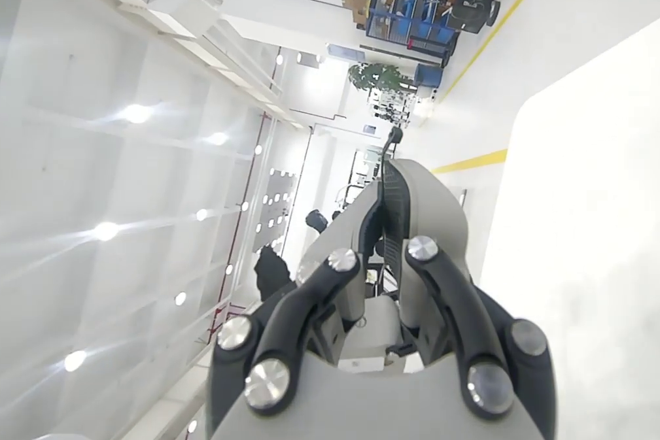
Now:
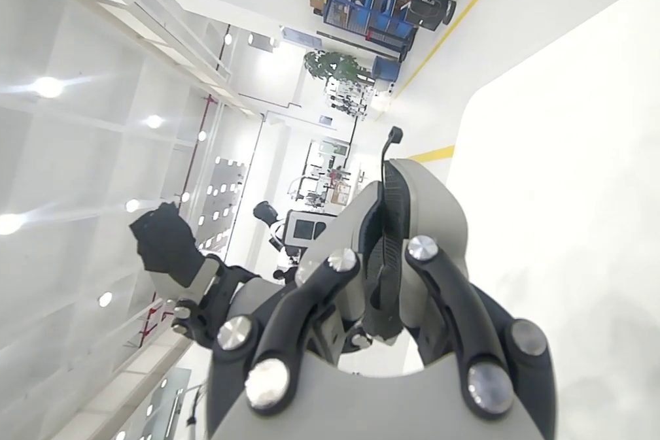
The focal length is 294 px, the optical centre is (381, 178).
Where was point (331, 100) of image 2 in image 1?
[375, 109]
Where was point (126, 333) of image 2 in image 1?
[197, 330]
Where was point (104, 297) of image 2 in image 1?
[180, 297]
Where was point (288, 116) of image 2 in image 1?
[334, 127]
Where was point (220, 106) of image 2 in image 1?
[274, 122]
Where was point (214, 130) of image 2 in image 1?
[269, 144]
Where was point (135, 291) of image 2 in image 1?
[203, 292]
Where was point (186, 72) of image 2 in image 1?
[244, 93]
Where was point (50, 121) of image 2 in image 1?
[138, 143]
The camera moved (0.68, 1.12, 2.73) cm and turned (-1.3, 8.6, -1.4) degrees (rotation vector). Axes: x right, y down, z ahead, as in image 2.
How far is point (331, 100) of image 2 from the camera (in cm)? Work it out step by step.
Match in image 1: (375, 109)
Lens distortion: small
With the camera's turn undone = (375, 109) rotated by (1.3, -8.6, 1.4) degrees = (332, 100)
Parallax in x = 332 - 331 = 1 px, too small to triangulate
Depth ≈ 682.1 cm
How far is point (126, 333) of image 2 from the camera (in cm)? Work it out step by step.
Match in image 1: (197, 330)
Lens distortion: small
With the camera's turn undone = (197, 330) rotated by (1.3, -8.6, 1.4) degrees = (127, 333)
Parallax in x = 127 - 126 = 1 px, too small to triangulate
Depth ≈ 570.5 cm
